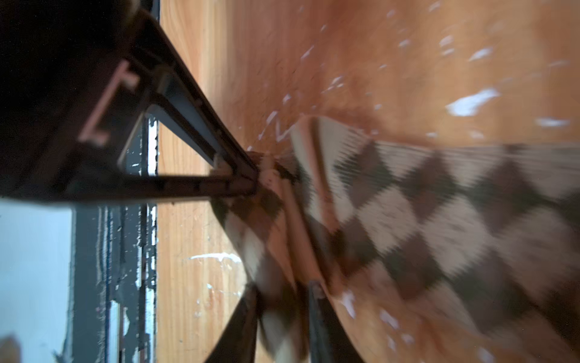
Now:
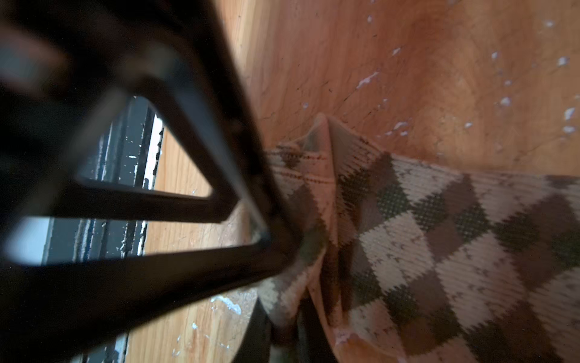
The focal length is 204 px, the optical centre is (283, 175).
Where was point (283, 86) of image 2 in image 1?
[246, 74]
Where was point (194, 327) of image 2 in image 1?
[209, 287]
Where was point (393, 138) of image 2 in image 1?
[333, 91]
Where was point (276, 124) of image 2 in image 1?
[246, 105]
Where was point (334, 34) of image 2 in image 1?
[277, 26]
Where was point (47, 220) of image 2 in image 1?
[69, 240]
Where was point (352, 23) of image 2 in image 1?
[288, 15]
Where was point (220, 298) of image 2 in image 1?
[227, 255]
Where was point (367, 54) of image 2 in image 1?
[303, 35]
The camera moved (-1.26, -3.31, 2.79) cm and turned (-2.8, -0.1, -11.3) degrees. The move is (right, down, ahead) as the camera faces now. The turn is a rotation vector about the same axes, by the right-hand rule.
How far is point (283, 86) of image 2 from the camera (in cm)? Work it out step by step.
Match in image 1: (246, 74)
Lens distortion: small, but non-square pixels can throw off triangulation
Estimated depth ≈ 12.6 cm
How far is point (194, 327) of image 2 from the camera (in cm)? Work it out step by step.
Match in image 1: (209, 287)
Lens distortion: small, but non-square pixels can throw off triangulation
Estimated depth ≈ 13.5 cm
